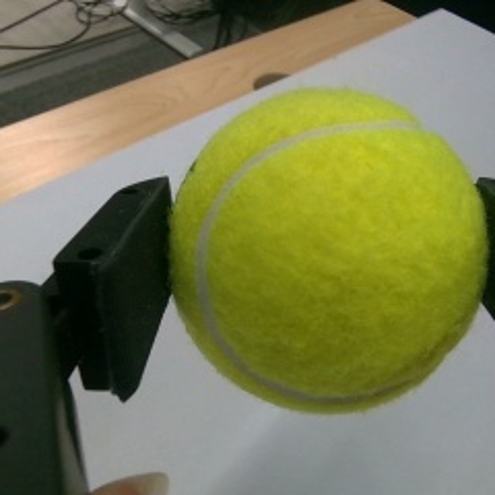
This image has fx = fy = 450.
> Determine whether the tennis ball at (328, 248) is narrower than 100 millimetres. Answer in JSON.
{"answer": true}
